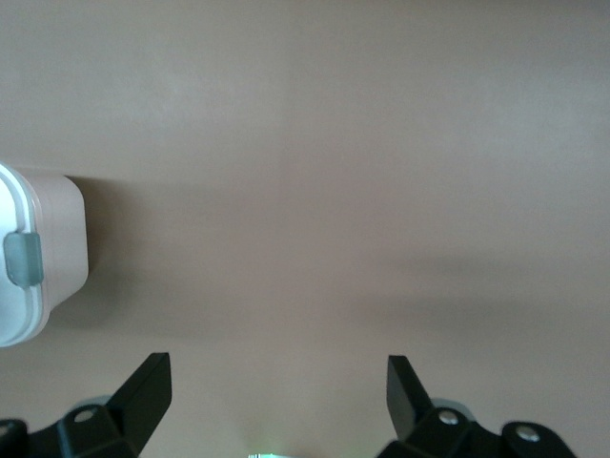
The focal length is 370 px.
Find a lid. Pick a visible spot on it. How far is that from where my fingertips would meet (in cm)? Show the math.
Where the fingertips would meet: at (283, 364), depth ≈ 16.4 cm
Lid: at (22, 304), depth ≈ 40.6 cm
Ahead = object depth - fingertip depth = 40.6 - 16.4 = 24.2 cm
Right of the fingertips ≈ -30.6 cm
Down from the fingertips ≈ 2.3 cm
Distance = √(ahead² + right² + down²) = √(24.2² + (-30.6)² + 2.3²) = 39.1 cm
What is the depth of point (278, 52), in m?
0.536
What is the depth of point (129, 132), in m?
0.564
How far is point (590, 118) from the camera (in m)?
0.541
